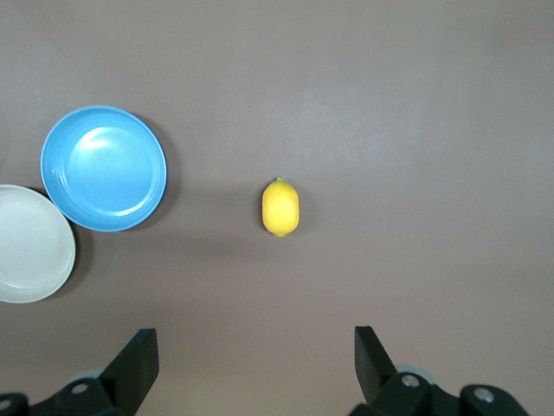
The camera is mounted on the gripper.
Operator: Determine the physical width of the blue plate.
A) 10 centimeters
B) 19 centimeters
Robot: B
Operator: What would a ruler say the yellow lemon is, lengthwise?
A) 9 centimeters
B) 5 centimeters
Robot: A
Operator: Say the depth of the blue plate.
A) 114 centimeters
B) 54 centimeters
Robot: B
